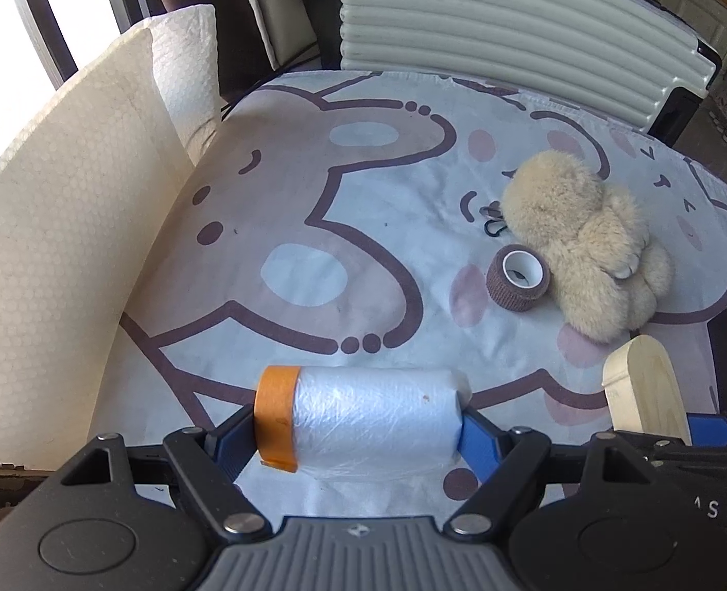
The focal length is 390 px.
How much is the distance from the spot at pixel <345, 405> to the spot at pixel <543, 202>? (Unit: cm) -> 19.3 cm
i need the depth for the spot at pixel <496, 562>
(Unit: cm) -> 4.8 cm
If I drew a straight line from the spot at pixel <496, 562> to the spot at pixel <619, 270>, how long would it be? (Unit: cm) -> 23.2 cm
